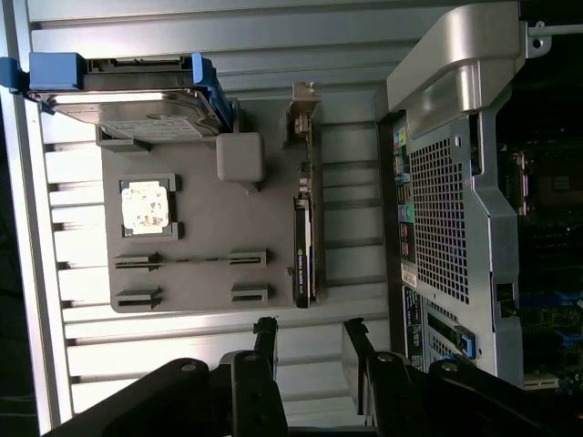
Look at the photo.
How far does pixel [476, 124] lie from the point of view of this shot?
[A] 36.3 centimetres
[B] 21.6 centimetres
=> B
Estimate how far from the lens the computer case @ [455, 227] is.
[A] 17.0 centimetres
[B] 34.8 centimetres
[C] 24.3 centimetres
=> C
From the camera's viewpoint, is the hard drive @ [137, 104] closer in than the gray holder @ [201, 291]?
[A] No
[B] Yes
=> B
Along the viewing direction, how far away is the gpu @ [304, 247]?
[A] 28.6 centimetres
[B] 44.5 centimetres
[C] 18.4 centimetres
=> A
